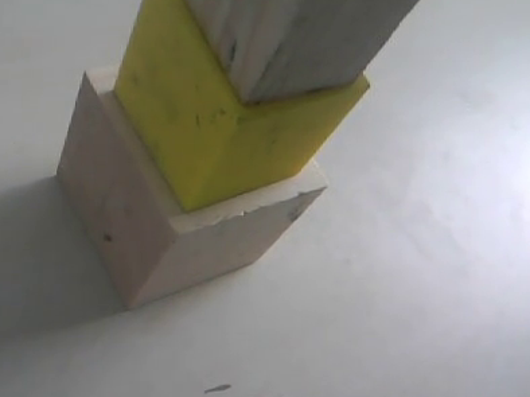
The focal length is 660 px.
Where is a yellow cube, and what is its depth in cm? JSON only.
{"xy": [214, 124], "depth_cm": 21.9}
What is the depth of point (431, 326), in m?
0.39
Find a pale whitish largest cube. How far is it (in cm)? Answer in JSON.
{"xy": [174, 230], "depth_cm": 25.0}
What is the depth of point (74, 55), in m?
0.36
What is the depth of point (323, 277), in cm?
37.3
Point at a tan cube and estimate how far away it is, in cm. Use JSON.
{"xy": [280, 38], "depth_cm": 18.6}
